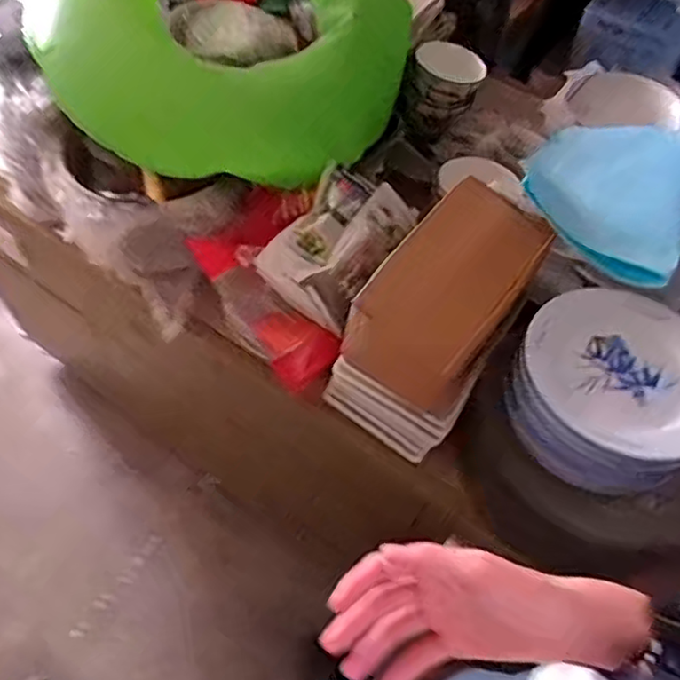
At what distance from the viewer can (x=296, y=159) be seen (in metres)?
1.14

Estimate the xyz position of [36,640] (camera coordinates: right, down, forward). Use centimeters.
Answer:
(-66.5, 65.5, 145.7)

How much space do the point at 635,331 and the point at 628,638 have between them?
0.36 meters

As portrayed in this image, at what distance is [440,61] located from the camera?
111.6 cm

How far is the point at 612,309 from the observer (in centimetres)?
74.5

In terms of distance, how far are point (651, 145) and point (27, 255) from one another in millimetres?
1068

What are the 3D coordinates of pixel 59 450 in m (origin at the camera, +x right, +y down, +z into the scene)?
(-0.790, 0.309, 1.829)

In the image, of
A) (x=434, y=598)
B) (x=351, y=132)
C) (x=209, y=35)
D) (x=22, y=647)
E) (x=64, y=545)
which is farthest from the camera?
(x=64, y=545)

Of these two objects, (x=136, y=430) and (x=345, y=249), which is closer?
(x=345, y=249)

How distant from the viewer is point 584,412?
2.200 feet

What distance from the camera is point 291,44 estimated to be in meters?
0.99

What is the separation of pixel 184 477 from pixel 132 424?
0.640ft

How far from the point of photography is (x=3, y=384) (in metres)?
1.90

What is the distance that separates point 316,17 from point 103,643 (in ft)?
4.48

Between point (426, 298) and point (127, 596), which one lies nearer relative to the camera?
point (426, 298)

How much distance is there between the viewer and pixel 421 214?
0.89m

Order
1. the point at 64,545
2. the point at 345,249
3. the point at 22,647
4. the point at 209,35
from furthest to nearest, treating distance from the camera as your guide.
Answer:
the point at 64,545 → the point at 22,647 → the point at 209,35 → the point at 345,249

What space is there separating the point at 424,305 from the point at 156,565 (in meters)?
1.12

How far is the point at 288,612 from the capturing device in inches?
60.91

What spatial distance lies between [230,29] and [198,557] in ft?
3.90

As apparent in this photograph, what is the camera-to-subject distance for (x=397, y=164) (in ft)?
3.66

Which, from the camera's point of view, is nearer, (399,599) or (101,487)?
(399,599)

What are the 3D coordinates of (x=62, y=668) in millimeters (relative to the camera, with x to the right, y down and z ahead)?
(-594, 700, 1429)
